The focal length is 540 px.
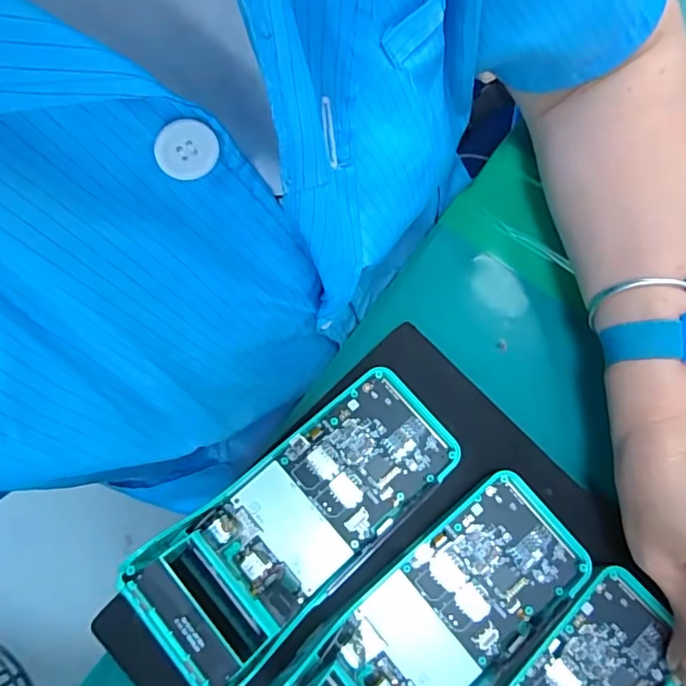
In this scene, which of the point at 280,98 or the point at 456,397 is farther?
the point at 456,397

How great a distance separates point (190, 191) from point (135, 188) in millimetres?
18

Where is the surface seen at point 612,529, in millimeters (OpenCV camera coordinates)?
(156, 108, 300)

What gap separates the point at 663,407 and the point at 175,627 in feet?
0.830

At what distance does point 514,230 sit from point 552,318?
6.5cm

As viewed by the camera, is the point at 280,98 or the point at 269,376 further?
the point at 269,376

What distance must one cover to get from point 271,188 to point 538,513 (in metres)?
0.222

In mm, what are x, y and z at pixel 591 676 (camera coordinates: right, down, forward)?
(131, 177, 273)

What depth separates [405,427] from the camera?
0.307 m

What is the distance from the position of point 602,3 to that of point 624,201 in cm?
9.3

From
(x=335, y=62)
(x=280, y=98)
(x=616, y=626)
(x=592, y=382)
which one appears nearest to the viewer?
(x=280, y=98)

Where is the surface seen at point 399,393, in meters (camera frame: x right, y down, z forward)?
(0.034, 0.030, 0.312)

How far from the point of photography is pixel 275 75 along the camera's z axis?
158 millimetres

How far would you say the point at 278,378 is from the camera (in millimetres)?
289

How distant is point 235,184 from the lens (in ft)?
0.648

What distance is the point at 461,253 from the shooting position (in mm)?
361

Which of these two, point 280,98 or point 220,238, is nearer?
point 280,98

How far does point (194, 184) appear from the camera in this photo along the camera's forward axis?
0.193 metres

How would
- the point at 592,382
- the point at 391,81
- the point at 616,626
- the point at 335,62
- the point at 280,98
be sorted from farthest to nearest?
1. the point at 592,382
2. the point at 616,626
3. the point at 391,81
4. the point at 335,62
5. the point at 280,98

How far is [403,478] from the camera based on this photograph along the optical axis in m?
0.302

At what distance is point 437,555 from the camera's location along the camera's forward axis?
290 millimetres

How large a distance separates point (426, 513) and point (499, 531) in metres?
0.041

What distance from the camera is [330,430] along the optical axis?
30.8 centimetres
